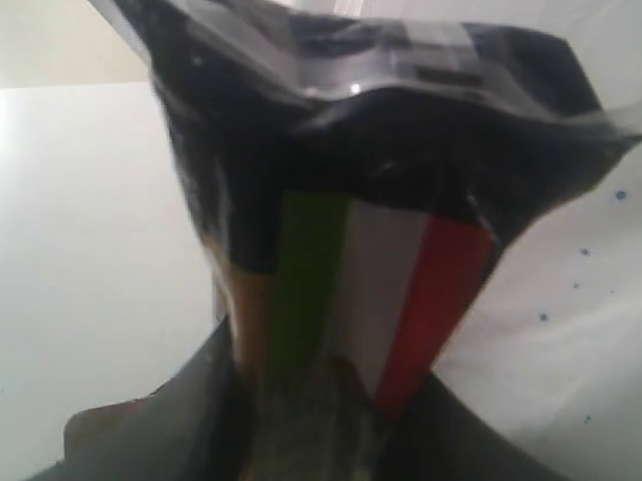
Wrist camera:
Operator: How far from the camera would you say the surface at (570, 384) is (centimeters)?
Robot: About 70.3 centimeters
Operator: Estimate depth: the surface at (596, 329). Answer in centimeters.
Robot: About 65.8 centimeters
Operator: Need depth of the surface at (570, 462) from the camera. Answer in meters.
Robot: About 0.728 meters
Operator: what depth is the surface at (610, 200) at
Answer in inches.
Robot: About 23.8 inches
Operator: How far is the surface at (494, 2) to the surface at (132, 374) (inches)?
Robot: About 23.7 inches
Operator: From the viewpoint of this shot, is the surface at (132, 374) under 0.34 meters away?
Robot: No
